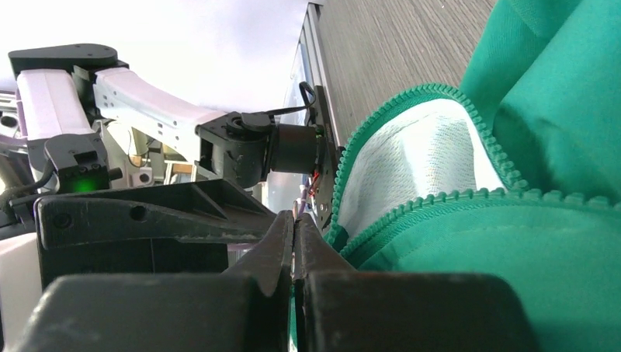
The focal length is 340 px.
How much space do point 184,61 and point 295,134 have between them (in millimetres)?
381

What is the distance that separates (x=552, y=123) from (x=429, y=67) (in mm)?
137

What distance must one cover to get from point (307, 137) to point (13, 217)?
11.31 inches

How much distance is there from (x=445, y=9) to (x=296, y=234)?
0.189 meters

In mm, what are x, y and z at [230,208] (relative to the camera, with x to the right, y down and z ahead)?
(-47, 19, 196)

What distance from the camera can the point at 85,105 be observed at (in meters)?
0.452

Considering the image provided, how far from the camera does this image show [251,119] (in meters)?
0.382

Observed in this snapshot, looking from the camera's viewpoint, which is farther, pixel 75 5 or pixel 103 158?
pixel 75 5

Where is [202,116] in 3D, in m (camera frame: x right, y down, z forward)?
(-0.126, -0.069, 0.390)

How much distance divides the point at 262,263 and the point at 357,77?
0.307 m

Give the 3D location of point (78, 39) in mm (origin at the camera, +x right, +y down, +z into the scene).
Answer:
(-422, -248, 591)

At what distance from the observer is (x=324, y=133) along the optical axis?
424 millimetres

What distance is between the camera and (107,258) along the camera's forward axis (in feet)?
0.529

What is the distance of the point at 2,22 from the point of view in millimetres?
551

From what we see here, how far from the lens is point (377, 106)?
0.306 meters

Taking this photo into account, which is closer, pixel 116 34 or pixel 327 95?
pixel 327 95

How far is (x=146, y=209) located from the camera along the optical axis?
0.158m

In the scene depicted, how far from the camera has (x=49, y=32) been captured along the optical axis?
0.573 metres

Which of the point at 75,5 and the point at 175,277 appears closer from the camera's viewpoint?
the point at 175,277

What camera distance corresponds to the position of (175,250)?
182mm

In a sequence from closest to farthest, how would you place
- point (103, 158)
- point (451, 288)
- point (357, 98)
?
point (451, 288) → point (103, 158) → point (357, 98)

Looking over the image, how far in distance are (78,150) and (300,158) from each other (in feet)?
0.753

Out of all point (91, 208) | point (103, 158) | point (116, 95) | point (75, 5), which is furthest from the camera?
point (75, 5)
